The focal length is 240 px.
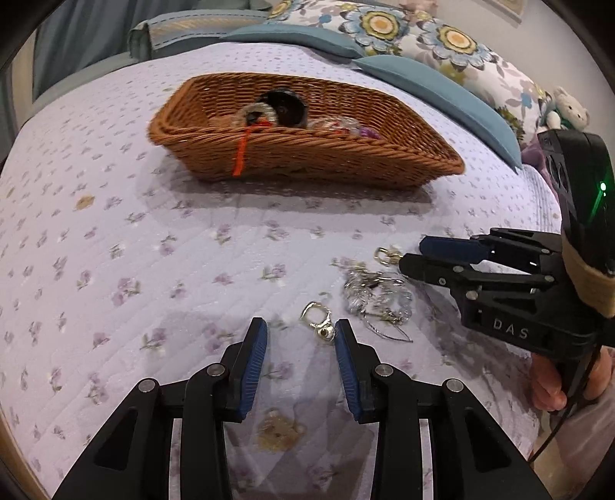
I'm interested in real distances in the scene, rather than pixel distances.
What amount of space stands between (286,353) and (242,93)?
11.47 inches

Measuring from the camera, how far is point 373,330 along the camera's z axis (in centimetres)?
13.3

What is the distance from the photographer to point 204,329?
0.377 feet

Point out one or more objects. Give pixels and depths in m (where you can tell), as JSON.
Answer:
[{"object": "wicker basket", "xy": [308, 154], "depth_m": 0.159}, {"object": "red cord", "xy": [240, 154]}, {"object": "gold earring", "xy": [317, 319], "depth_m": 0.132}]

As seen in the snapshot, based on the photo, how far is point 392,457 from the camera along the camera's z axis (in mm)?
42

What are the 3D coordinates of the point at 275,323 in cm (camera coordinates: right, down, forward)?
(-1.5, 3.3, 12.7)

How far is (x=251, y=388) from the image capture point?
0.257ft

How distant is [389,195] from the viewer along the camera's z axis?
0.220m

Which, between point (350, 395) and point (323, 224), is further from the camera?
point (323, 224)

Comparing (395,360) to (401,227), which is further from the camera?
(401,227)

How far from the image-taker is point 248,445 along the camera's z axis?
85 millimetres

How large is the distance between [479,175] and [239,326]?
53.0 centimetres

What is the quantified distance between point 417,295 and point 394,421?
11.8 centimetres

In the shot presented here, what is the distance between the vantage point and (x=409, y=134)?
9.69 inches

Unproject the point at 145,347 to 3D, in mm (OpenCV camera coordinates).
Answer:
(-83, 44, 99)

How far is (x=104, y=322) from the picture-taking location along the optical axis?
0.098 meters

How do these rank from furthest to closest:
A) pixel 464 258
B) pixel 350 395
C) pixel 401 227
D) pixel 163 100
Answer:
pixel 163 100 > pixel 401 227 > pixel 464 258 > pixel 350 395

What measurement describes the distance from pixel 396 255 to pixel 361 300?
56 millimetres
